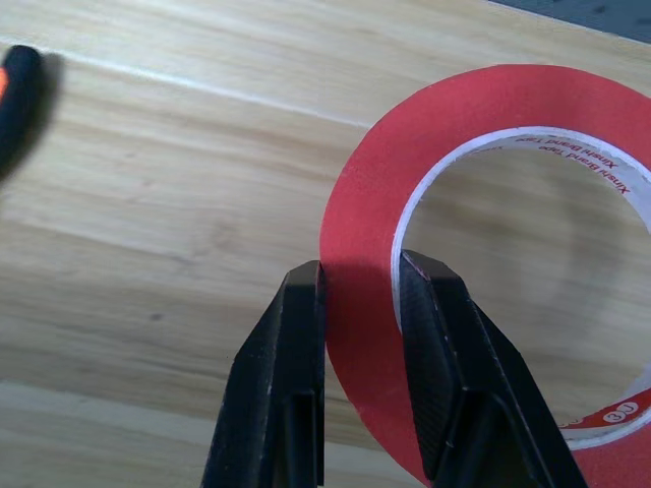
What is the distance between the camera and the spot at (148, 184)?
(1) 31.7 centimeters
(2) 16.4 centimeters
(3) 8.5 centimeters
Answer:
2
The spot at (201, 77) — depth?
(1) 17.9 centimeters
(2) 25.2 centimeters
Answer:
1
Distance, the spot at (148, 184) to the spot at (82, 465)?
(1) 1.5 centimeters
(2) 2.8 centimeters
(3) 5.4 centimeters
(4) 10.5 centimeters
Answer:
4
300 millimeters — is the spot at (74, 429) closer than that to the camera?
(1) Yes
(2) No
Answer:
1
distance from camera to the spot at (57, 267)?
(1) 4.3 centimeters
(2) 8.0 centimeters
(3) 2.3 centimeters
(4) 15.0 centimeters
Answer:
4
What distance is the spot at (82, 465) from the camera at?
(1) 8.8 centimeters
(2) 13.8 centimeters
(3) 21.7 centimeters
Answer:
2
